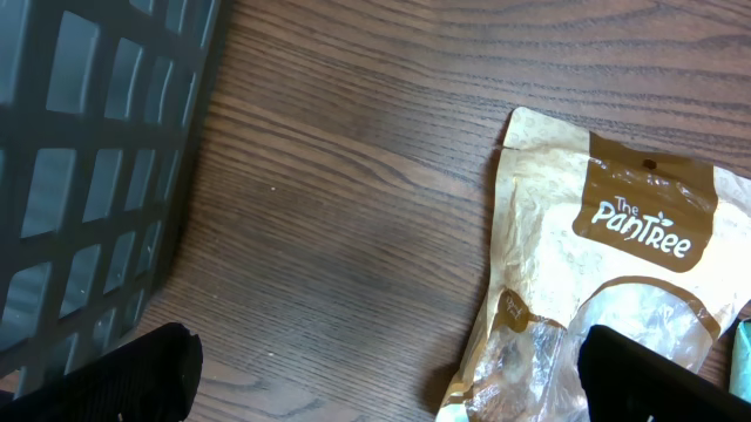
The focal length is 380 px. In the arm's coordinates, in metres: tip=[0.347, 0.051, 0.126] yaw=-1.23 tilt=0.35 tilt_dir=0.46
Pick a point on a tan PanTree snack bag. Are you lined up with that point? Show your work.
Tan PanTree snack bag: at (622, 245)
Spot straight below the gripper: (384, 245)
Error right in the image: about 0.124 m
Error up in the image: about 0.008 m
Image right, in the arm's axes = (cos(yaw), sin(yaw)) = (cos(-1.23), sin(-1.23)) = (0.334, -0.942)
Image up, in the arm's axes = (-sin(yaw), cos(yaw)) = (0.942, 0.334)
Move = error right * image right + error up * image up = 0.124 * (0.334, -0.942) + 0.008 * (0.942, 0.334) = (0.049, -0.114) m
New position = tip + move = (0.347, 0.051) + (0.049, -0.114) = (0.396, -0.063) m
Distance to move = sqrt(0.049^2 + (-0.114)^2) = 0.124 m
Lined up (within 0.02 m)? 0.124 >= 0.02, so no
